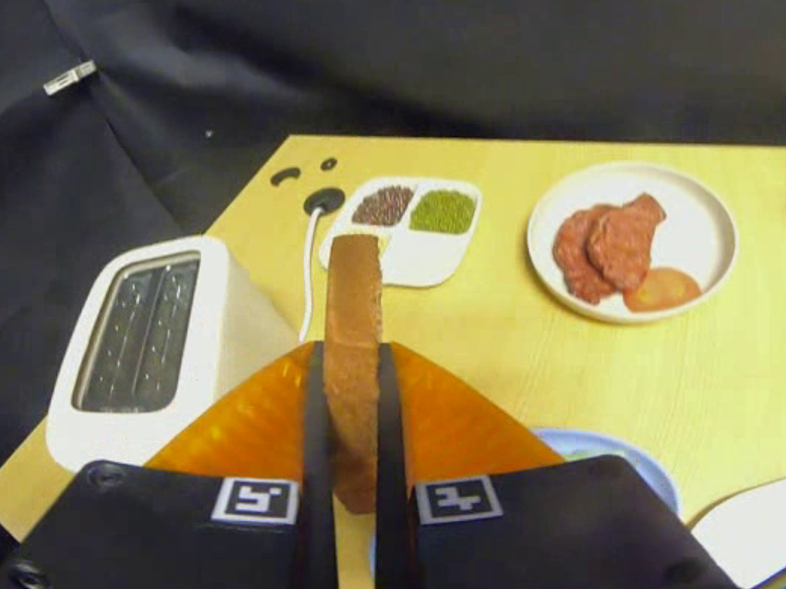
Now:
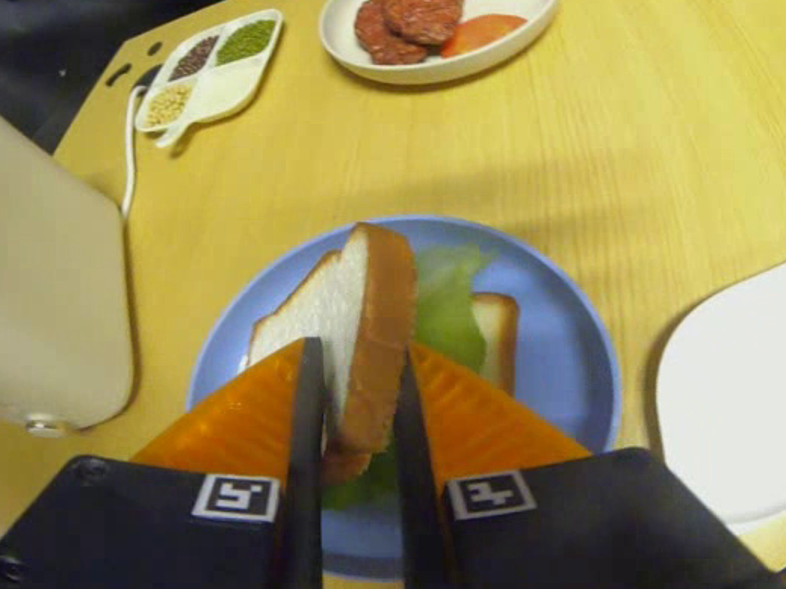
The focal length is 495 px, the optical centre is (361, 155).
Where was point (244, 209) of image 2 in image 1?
hidden
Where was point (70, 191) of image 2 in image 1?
[275, 338]
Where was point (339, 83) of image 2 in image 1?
[530, 292]
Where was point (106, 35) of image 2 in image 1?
[264, 116]
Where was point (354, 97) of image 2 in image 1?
[542, 310]
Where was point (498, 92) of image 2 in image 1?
[658, 342]
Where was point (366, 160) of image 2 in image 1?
[546, 377]
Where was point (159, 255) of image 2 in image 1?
hidden
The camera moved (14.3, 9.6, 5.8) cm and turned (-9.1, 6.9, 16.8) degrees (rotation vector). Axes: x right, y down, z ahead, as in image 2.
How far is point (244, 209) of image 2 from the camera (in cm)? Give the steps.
Match in image 1: hidden, so can't triangulate
Depth ≈ 33.3 cm
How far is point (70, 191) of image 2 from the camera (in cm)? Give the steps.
Match in image 1: (275, 338)
Lens distortion: too large to triangulate
Depth ≈ 31.6 cm
